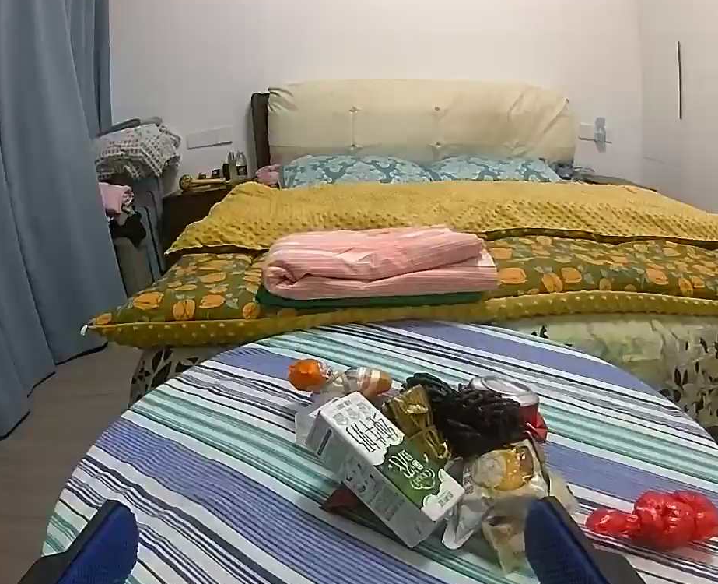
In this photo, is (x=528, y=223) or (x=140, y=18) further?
(x=140, y=18)

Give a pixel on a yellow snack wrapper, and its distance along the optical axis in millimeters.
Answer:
[502, 486], 313 millimeters

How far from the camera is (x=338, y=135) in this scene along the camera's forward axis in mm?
2361

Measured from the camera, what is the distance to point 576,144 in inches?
103.11

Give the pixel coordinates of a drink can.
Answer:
[506,391]

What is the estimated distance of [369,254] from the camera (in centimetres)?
71.3

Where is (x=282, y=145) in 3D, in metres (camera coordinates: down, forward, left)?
(-0.773, 2.389, 0.382)

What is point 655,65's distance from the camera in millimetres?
2355

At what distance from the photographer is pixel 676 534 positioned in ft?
0.904

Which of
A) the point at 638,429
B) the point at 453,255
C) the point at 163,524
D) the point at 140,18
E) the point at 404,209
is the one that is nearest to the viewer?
the point at 163,524

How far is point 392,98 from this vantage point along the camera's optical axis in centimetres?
235.2

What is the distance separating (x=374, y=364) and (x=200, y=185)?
7.073 feet

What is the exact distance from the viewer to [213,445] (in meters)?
0.440

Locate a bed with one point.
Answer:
[488, 260]

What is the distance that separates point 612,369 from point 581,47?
2.690 meters

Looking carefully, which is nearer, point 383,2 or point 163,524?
point 163,524

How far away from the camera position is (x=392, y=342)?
2.108ft

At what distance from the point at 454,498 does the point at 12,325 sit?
1.650m

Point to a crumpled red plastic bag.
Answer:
(663, 517)

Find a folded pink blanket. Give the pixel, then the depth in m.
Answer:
(378, 264), 0.685 m

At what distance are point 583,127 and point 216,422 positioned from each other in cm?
288.7

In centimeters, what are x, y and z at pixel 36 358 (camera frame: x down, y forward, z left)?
(19.9, 146.5, 119.2)

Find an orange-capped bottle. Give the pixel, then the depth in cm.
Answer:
(309, 374), 46.4 cm
